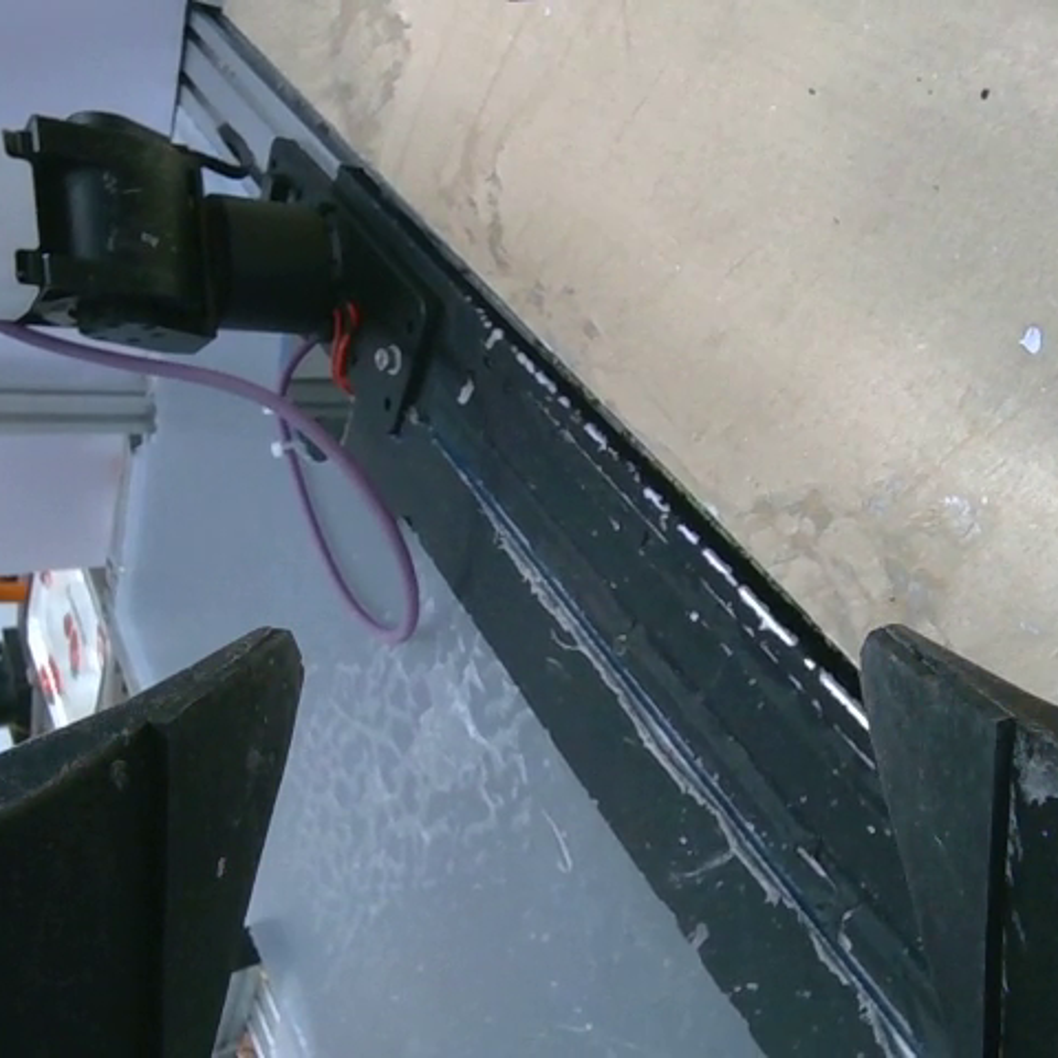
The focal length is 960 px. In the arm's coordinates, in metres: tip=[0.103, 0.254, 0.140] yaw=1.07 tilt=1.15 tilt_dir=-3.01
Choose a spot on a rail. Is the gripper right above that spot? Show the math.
Rail: at (609, 598)
Where the gripper would land: (1013, 583)
Offset right in the image ≈ -0.147 m
Offset up in the image ≈ -0.018 m
Image right, in the arm's axes = (cos(yaw), sin(yaw)) = (cos(1.07), sin(1.07)) = (0.480, 0.877)
Image up, in the arm's axes = (-sin(yaw), cos(yaw)) = (-0.877, 0.480)
Move = offset right * image right + offset up * image up = -0.147 * (0.480, 0.877) + (-0.018) * (-0.877, 0.480) = (-0.055, -0.138) m
New position = tip + move = (0.103, 0.254) + (-0.055, -0.138) = (0.048, 0.116) m
Length of the move = sqrt((-0.055)^2 + (-0.138)^2) = 0.149 m
Lined up (within 0.02 m)? 0.149 >= 0.02, so no
